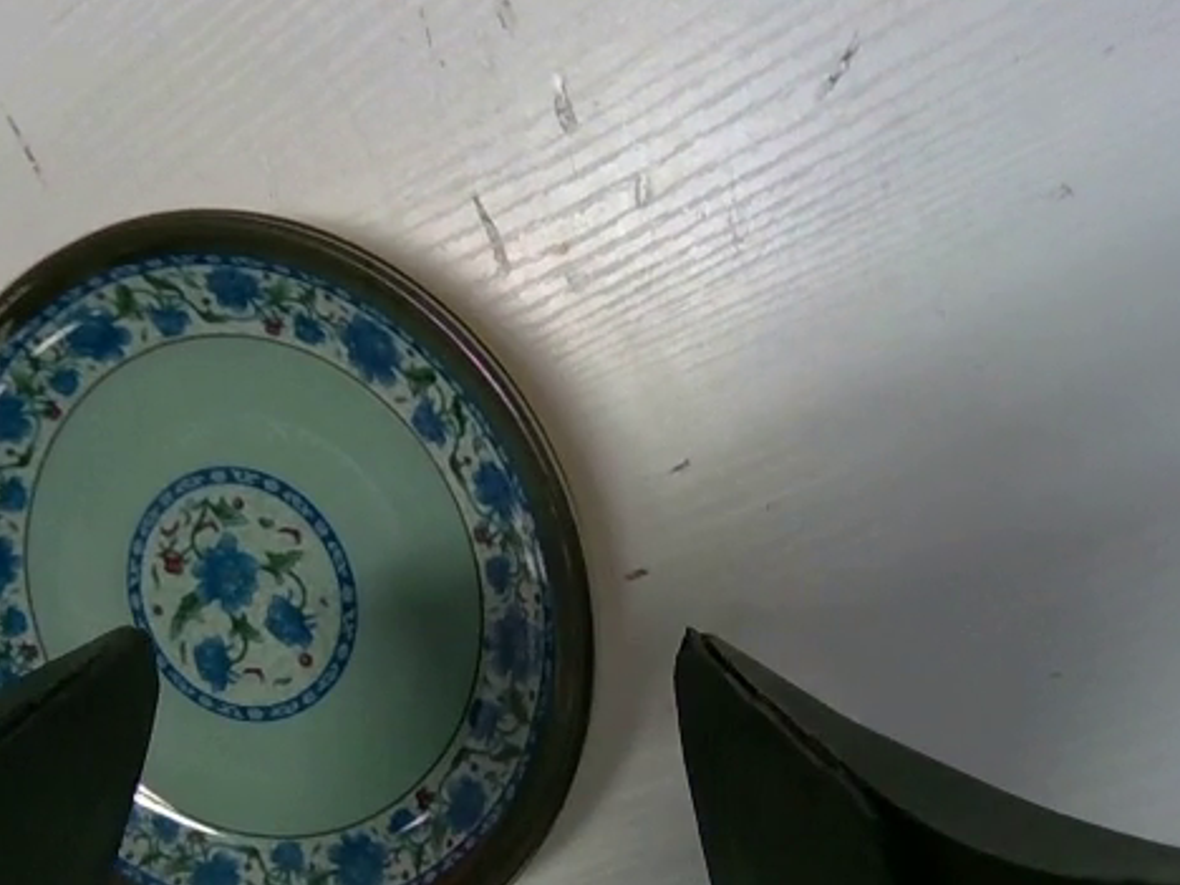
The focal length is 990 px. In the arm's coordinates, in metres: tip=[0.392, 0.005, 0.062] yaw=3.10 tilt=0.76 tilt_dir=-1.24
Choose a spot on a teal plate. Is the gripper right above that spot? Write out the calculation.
Teal plate: pixel (250, 588)
Going straight down, the gripper lands at: (482, 604)
Error right in the picture ≈ -0.050 m
Error up in the picture ≈ -0.002 m
Picture right, in the arm's axes = (cos(yaw), sin(yaw)) = (cos(3.10), sin(3.10)) = (-0.999, 0.042)
Picture up, in the arm's axes = (-sin(yaw), cos(yaw)) = (-0.042, -0.999)
Move = error right × picture right + error up × picture up = -0.050 × (-0.999, 0.042) + (-0.002) × (-0.042, -0.999) = (0.050, 0.000) m
Goal = tip + move = (0.392, 0.005) + (0.050, 0.000) = (0.442, 0.005) m
Distance to move = √(0.050² + 0.000²) = 0.050 m
Lined up (within 0.02 m)? 0.050 ≥ 0.02, so no
